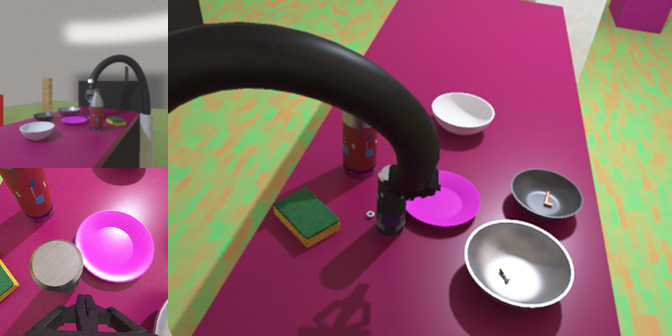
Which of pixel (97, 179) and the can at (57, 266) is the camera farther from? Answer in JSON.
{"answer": "pixel (97, 179)"}
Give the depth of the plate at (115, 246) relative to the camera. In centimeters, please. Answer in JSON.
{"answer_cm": 26.7}
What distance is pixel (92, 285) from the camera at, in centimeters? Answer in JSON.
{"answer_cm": 23.9}
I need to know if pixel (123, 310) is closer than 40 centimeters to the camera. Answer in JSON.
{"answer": true}
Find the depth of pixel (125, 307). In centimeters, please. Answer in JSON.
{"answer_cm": 23.0}
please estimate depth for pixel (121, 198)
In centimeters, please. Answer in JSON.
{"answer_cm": 31.8}
